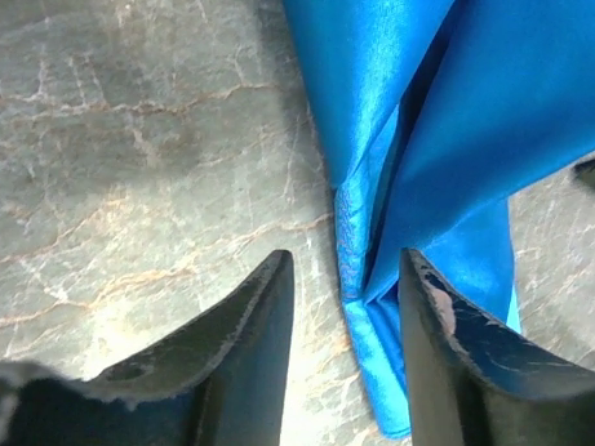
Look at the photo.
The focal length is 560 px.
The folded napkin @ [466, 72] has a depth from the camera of 158 mm.
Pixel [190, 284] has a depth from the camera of 186 mm.
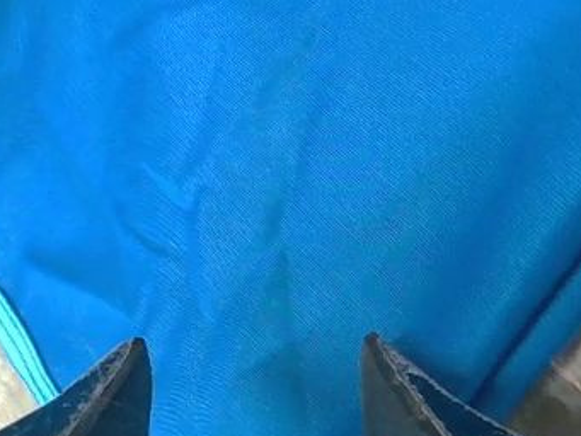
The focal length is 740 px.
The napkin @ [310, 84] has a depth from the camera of 168 mm.
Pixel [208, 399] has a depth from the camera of 182 mm.
